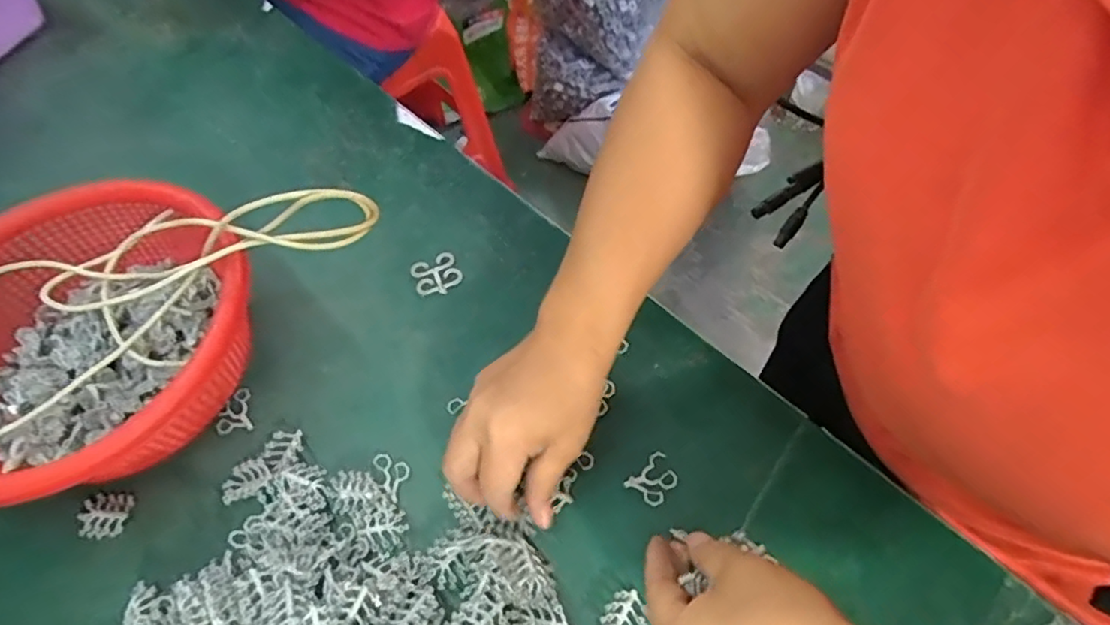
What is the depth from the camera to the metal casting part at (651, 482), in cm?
39.1
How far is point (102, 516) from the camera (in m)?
0.40
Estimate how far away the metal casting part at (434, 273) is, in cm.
48.7
